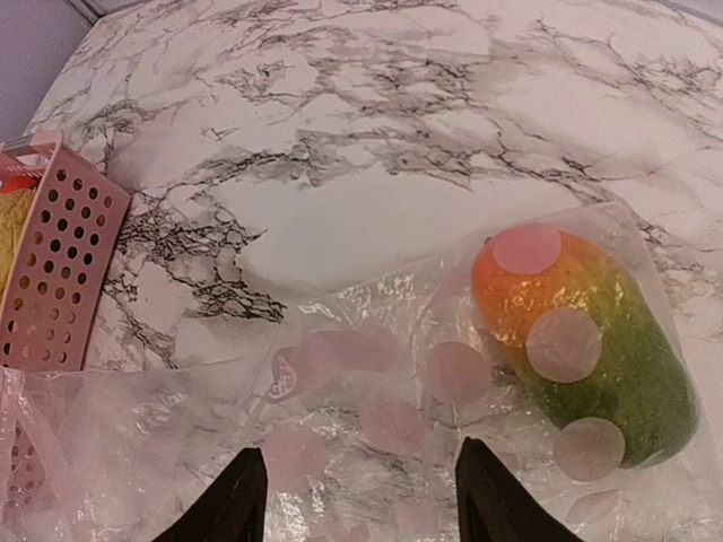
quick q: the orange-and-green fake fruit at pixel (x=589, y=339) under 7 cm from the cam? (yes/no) No
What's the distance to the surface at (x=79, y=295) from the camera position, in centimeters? The surface at (x=79, y=295) sits about 23.4 cm away.
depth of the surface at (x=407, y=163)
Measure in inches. It's 8.4 in away.
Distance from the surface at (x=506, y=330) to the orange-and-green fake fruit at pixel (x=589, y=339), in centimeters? They're about 3.0 cm apart.
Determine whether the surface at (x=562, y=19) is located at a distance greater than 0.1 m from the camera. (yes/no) Yes
